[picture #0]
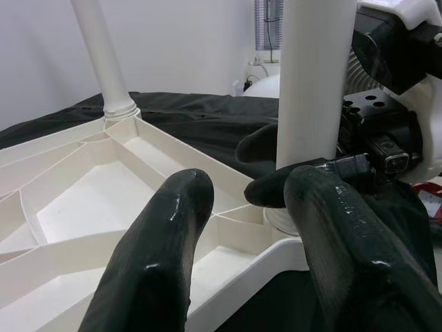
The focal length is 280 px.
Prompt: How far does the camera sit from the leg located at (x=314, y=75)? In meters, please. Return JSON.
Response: {"result_m": 0.14}

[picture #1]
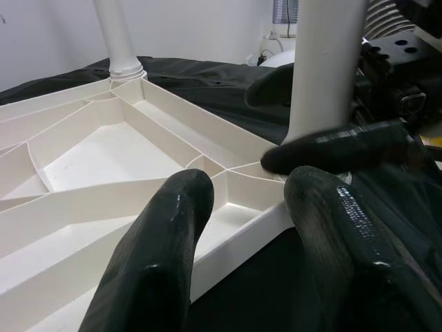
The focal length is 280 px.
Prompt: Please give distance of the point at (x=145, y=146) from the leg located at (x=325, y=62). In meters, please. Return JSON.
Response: {"result_m": 0.21}

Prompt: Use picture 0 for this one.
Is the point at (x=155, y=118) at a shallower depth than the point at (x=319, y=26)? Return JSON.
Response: {"result": false}

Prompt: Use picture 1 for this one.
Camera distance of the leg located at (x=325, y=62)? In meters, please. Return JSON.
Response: {"result_m": 0.15}

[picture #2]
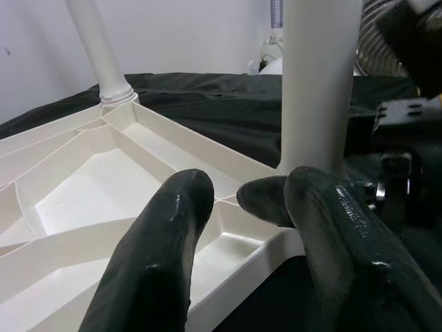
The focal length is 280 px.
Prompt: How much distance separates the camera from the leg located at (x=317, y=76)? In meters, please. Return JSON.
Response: {"result_m": 0.13}

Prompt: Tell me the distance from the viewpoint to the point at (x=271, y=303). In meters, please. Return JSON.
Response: {"result_m": 0.16}

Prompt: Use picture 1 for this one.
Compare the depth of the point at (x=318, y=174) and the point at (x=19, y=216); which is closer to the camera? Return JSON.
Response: {"result": "point at (x=318, y=174)"}

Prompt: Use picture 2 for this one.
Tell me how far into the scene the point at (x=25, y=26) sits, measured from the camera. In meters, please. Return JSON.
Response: {"result_m": 0.52}

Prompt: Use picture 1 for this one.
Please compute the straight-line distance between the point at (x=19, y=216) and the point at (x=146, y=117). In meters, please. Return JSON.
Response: {"result_m": 0.16}

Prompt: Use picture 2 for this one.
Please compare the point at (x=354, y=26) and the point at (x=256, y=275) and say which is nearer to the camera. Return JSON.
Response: {"result": "point at (x=354, y=26)"}

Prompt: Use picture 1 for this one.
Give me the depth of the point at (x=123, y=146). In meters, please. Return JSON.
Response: {"result_m": 0.31}

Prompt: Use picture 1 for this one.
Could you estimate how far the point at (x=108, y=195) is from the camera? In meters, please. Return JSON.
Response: {"result_m": 0.21}

